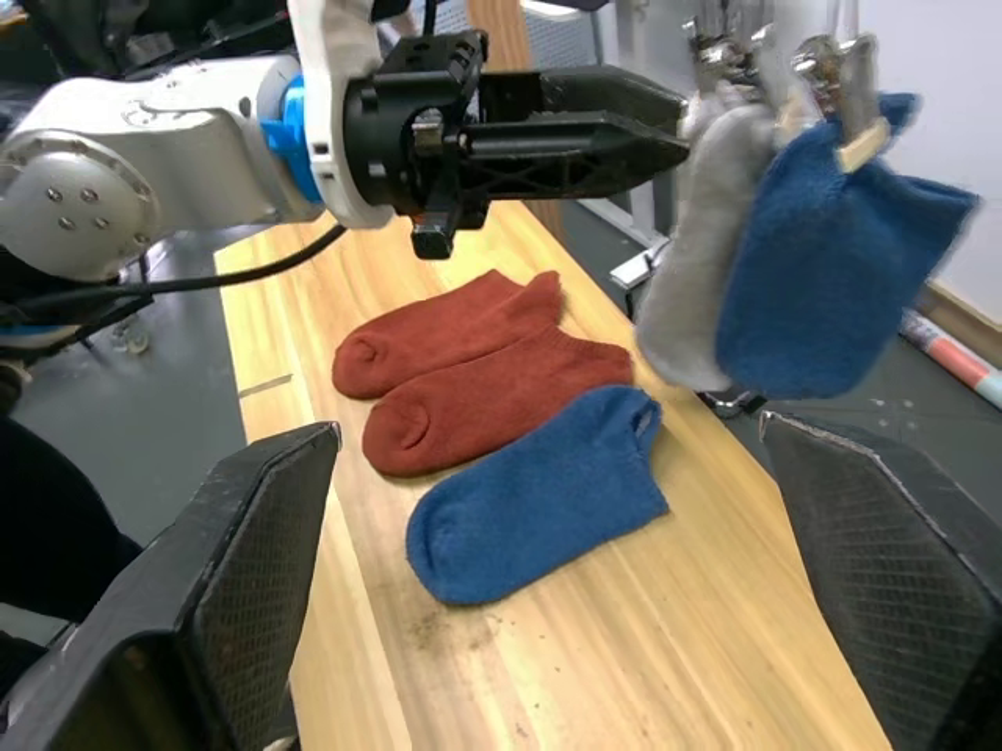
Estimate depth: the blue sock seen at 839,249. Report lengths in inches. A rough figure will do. Roughly 10 in.
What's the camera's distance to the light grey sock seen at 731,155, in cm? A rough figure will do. Roughly 25 cm.
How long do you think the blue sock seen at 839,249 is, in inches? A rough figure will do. Roughly 5 in.
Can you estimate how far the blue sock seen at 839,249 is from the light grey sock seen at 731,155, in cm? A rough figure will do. Roughly 6 cm.
